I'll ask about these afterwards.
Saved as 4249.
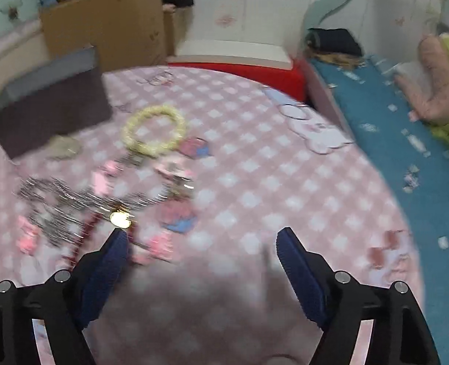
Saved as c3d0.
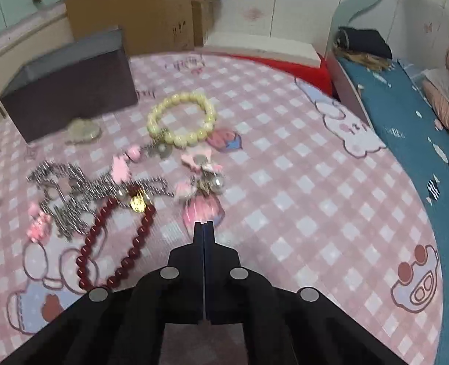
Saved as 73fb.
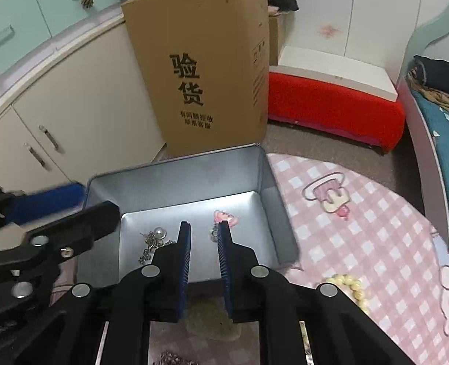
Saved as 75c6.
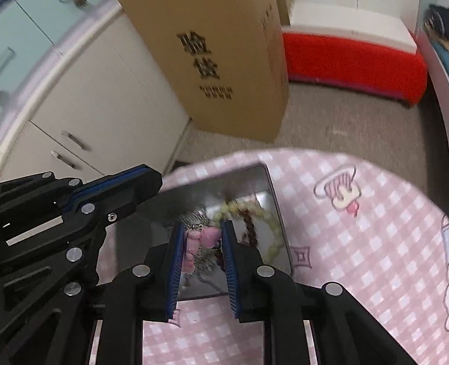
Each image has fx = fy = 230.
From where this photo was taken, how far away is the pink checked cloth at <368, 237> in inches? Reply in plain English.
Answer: It's 7.4 in away.
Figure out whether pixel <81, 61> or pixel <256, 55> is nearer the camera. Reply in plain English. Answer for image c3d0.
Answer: I'd say pixel <81, 61>.
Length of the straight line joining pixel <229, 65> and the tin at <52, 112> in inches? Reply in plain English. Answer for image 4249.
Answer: About 42.2 in apart.
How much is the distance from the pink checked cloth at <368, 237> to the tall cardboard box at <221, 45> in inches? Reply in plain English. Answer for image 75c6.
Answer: Around 27.0 in.
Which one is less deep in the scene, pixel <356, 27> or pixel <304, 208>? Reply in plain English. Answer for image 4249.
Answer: It looks like pixel <304, 208> is nearer.
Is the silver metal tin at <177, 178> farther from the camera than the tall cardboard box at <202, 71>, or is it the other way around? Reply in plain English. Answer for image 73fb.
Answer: The tall cardboard box is the more distant one.
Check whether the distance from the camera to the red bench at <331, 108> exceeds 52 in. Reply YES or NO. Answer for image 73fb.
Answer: NO.
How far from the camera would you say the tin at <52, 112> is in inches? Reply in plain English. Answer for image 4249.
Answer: It's about 6.7 in away.
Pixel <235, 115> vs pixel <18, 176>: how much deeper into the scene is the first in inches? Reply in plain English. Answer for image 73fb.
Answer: About 14.8 in.
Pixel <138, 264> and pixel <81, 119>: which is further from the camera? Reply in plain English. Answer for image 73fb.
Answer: I'd go with pixel <81, 119>.
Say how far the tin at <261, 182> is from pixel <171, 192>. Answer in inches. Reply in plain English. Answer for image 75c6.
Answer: approx 3.2 in
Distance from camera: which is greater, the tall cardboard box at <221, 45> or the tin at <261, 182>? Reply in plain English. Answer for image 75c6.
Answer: My answer is the tall cardboard box.
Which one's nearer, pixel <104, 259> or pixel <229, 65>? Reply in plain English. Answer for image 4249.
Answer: The nearer one is pixel <104, 259>.
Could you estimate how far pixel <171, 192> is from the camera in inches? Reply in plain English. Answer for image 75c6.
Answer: 7.6 in, roughly.
